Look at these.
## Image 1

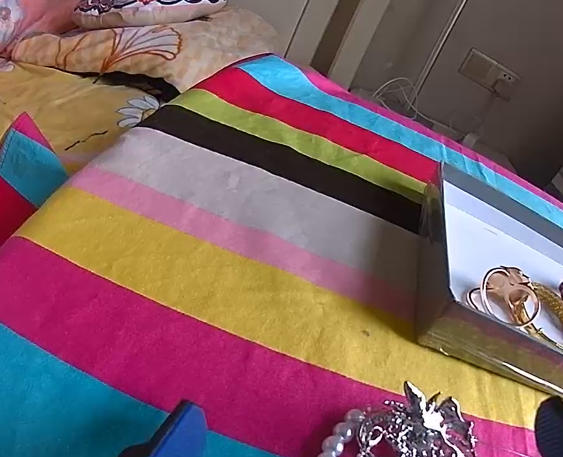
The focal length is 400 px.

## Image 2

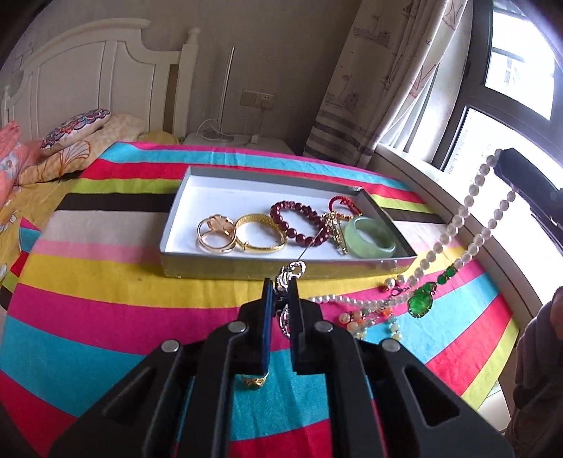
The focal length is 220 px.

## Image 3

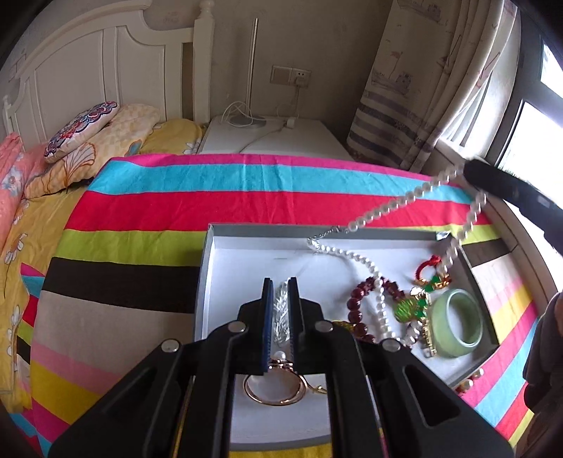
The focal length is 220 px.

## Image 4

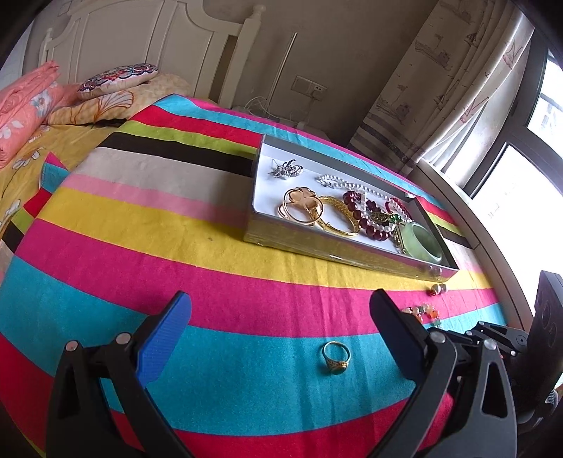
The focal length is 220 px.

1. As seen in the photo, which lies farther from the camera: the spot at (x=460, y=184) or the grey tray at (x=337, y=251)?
The spot at (x=460, y=184).
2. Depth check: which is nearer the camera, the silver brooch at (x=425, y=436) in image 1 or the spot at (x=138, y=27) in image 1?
The silver brooch at (x=425, y=436) in image 1.
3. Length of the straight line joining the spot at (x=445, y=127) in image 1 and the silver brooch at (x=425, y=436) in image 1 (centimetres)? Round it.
100 centimeters.
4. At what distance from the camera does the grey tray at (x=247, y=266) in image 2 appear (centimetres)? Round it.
18 centimeters.
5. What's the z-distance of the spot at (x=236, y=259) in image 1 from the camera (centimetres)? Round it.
19 centimeters.
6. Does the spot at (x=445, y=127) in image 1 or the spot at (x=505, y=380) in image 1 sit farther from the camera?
The spot at (x=445, y=127) in image 1.
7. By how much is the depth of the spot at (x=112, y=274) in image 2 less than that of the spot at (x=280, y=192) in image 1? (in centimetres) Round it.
9 centimeters.
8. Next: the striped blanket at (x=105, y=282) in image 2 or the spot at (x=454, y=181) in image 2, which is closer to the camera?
The striped blanket at (x=105, y=282) in image 2.
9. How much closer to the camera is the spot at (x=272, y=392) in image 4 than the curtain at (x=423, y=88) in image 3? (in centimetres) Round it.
41 centimeters.
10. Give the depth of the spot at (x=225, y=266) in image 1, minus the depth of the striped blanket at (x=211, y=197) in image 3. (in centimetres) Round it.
-6 centimeters.
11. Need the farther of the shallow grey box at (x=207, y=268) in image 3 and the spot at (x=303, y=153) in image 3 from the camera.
The spot at (x=303, y=153) in image 3.
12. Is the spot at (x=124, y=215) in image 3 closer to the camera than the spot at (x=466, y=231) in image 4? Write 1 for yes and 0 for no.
1
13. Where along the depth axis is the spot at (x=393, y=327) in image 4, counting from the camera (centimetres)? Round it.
8 centimeters.
